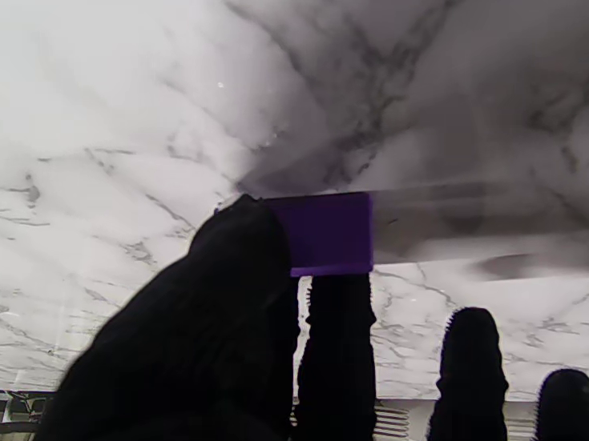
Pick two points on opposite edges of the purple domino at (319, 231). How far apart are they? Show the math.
True size ≈ 2.1 cm
Edge pixels: (317, 195), (322, 275)
Apparent size = √((322 - 317)² + (275 - 195)²) = 80 px
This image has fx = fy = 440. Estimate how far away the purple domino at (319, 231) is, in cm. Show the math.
Depth = focal length × true size / apparent size = 440 × 2.1 / 80 = 11.6 cm
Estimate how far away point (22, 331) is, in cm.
27.7
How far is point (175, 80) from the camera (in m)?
0.081
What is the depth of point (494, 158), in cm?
9.8
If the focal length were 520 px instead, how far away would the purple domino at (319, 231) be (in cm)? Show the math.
Depth = focal length × true size / apparent size = 520 × 2.1 / 80 = 13.7 cm
